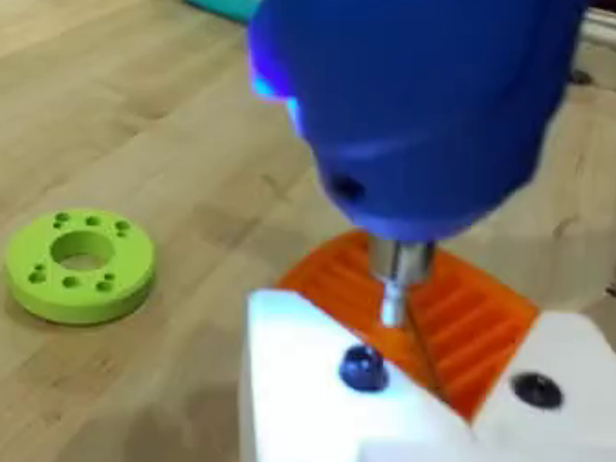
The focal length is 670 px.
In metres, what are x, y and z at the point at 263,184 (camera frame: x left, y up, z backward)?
(0.034, 0.035, -0.494)

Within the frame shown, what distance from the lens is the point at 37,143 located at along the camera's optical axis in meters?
0.479

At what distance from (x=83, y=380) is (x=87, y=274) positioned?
2.38 inches

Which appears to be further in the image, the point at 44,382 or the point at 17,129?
the point at 17,129

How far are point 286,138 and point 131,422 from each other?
29.7 cm

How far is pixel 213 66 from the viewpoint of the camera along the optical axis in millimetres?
626

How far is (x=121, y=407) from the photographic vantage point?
32.3cm

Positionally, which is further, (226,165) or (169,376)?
(226,165)

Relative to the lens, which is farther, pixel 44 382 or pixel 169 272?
pixel 169 272

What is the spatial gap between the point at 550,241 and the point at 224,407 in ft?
0.944

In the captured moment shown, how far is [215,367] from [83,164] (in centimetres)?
20.2

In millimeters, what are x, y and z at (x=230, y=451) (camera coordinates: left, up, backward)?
(37, -105, -318)

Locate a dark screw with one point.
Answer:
[363,369]

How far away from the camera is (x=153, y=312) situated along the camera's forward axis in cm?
37.5

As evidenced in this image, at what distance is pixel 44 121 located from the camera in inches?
19.75

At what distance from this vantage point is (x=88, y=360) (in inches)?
13.38

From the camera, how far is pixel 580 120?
0.675 m

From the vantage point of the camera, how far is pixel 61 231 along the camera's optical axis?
38.0 cm
